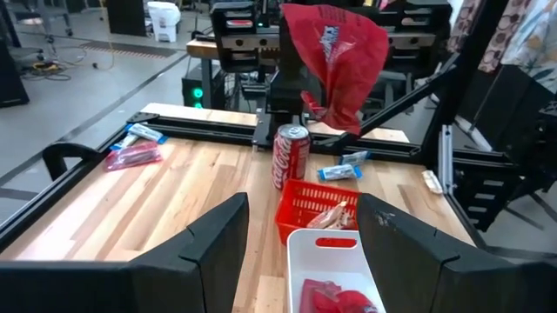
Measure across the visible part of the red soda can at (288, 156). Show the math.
Real span ~ 6.2 cm
Edges: (273, 155), (307, 158)
Apparent span = sqrt((307 - 273)**2 + (158 - 155)**2) = 34 px
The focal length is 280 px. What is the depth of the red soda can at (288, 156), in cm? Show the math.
Distance = focal length * real span / apparent span = 280 * 6.2 / 34 = 51.1 cm
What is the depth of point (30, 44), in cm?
410.4
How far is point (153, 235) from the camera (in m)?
0.442
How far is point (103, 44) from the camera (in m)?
4.643
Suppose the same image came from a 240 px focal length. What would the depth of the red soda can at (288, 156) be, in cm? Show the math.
Distance = focal length * real span / apparent span = 240 * 6.2 / 34 = 43.8 cm
